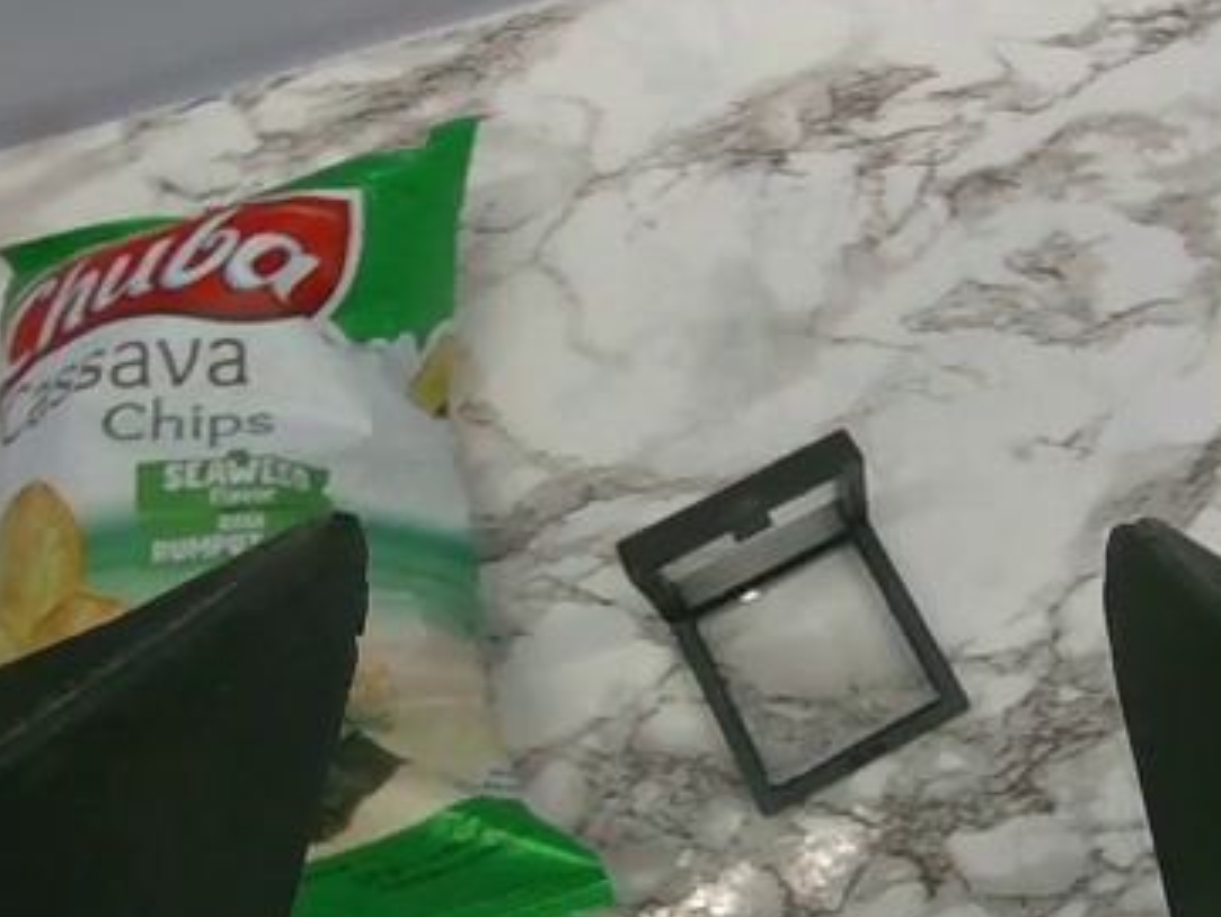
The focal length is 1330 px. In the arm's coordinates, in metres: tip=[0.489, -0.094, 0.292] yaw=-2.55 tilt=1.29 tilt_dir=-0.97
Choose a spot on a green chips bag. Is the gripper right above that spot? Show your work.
Green chips bag: at (204, 400)
Where the gripper would land: (823, 806)
Offset right in the picture ≈ -0.160 m
Offset up in the picture ≈ 0.095 m
Picture right, in the arm's axes = (cos(yaw), sin(yaw)) = (cos(-2.55), sin(-2.55)) = (-0.830, -0.558)
Picture up, in the arm's axes = (-sin(yaw), cos(yaw)) = (0.558, -0.830)
Move = offset right · picture right + offset up · picture up = -0.160 · (-0.830, -0.558) + 0.095 · (0.558, -0.830) = (0.186, 0.010) m
New position = tip + move = (0.489, -0.094) + (0.186, 0.010) = (0.675, -0.084) m
Length of the move = √(0.186² + 0.010²) = 0.186 m
Lined up (within 0.02 m)? 0.186 ≥ 0.02, so no
